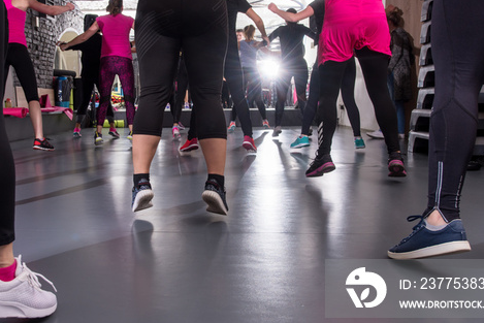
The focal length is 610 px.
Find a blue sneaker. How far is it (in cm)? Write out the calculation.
Location: (430, 240)
Edge pixels: (390, 248), (464, 234)
Apparent size = sqrt((464 - 390)**2 + (248 - 234)**2) = 75 px
Actual size ~ 22.9 cm
Distance from the camera = focal length * actual size / apparent size = 610 * 22.9 / 75 = 186.3 cm
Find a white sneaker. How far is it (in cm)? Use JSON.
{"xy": [8, 294], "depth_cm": 157.6}
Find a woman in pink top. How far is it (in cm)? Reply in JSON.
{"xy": [22, 51], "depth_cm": 476.9}
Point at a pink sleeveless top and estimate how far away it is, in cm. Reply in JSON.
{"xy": [353, 2], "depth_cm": 326.3}
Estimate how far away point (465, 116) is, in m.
1.811
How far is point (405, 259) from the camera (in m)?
1.935
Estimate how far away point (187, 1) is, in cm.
241.0
